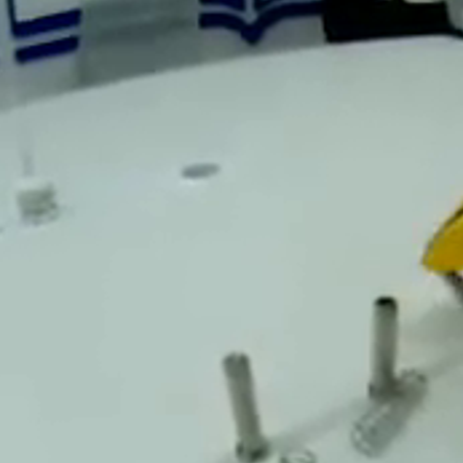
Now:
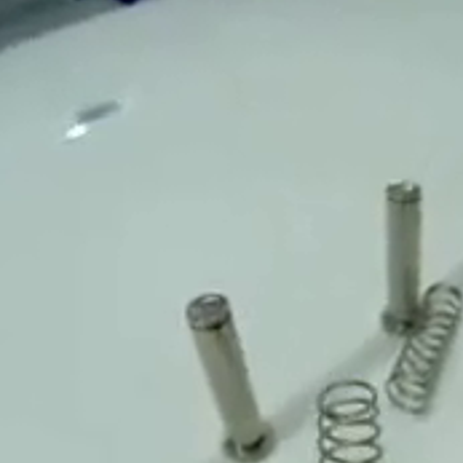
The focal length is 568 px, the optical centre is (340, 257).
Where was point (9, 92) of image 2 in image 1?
[126, 129]
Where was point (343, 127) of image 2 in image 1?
[393, 223]
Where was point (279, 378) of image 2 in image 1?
[295, 408]
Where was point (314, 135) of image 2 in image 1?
[368, 227]
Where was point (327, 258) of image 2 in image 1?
[345, 334]
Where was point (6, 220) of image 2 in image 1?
[111, 253]
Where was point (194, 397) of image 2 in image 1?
[223, 414]
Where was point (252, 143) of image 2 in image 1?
[317, 226]
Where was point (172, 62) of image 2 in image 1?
[271, 131]
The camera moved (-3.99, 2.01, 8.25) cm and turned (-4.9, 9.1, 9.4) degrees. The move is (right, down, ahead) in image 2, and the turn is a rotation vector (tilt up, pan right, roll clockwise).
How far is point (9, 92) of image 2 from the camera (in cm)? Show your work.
Same point in image 1: (126, 129)
Lens distortion: too large to triangulate
Depth ≈ 56.8 cm
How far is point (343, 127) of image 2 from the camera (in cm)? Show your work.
Same point in image 1: (393, 223)
Lens distortion: small
Corrected for the turn = (393, 223) rotated by (4.9, -9.1, -9.4) degrees = (293, 173)
Disparity in x = 293 - 343 = -50 px
Pixels from centre = 293 - 340 = -47 px
Depth = (focal length · move right - pixels from centre · move ahead) / disparity = (568 · (-3.99) - (-47) · 8.25) / (-50) = (-2266.32 - (-387.75)) / (-50) = -1878.57 / (-50) = 37.6 cm
